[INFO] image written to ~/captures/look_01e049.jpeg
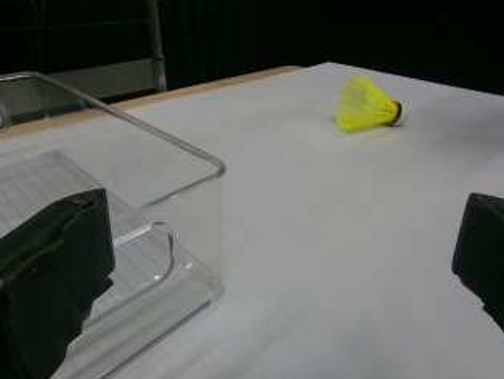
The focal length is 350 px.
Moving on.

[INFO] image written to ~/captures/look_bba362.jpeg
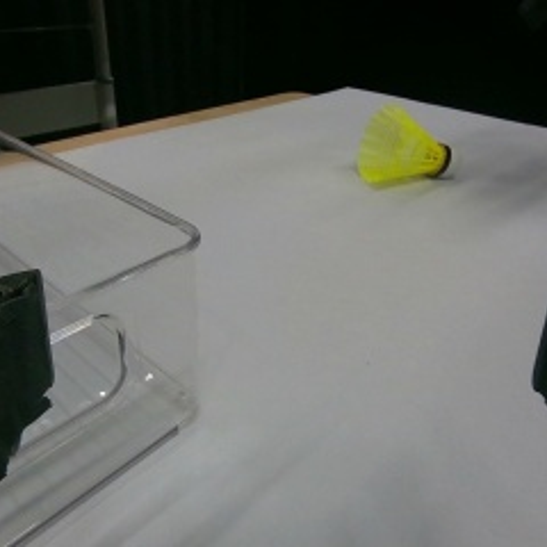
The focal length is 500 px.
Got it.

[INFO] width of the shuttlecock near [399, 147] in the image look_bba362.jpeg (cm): 7.3
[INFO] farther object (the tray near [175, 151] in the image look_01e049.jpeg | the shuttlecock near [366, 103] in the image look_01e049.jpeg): shuttlecock
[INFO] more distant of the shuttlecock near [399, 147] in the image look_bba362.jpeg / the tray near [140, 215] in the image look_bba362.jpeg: shuttlecock
